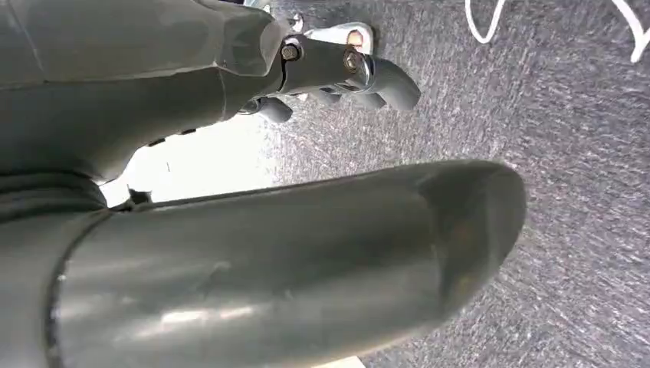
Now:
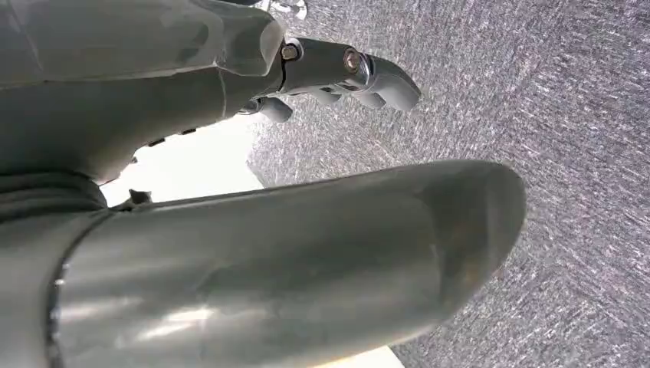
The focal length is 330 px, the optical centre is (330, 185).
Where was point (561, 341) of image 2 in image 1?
out of view
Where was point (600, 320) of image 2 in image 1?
out of view
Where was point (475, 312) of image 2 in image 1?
out of view
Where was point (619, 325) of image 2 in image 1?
out of view
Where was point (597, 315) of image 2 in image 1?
out of view
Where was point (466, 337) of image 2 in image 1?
out of view
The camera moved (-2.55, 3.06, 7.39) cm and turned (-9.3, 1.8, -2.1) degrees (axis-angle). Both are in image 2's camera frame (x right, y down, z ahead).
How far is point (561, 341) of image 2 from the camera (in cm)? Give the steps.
In image 1: out of view, so can't triangulate
Depth by eye: about 61.4 cm
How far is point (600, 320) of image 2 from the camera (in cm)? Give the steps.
In image 1: out of view, so can't triangulate
Depth by eye: about 54.8 cm
